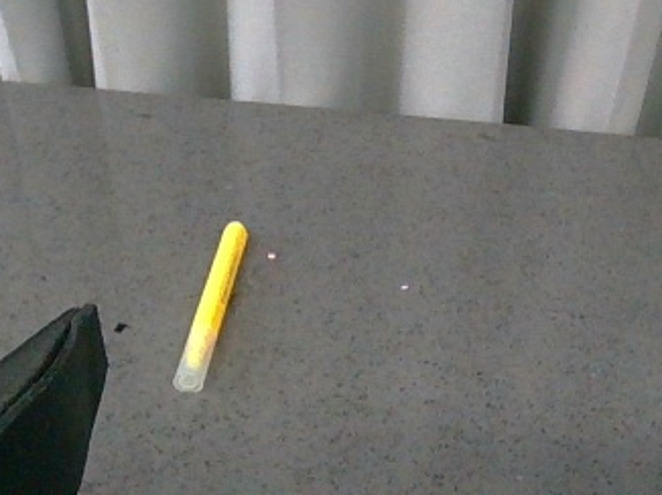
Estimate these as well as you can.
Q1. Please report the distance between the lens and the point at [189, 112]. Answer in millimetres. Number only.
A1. 674

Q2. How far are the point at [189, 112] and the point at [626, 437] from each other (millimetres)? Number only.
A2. 428

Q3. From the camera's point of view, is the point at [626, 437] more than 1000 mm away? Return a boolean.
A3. false

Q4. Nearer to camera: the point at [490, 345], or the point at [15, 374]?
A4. point at [15, 374]

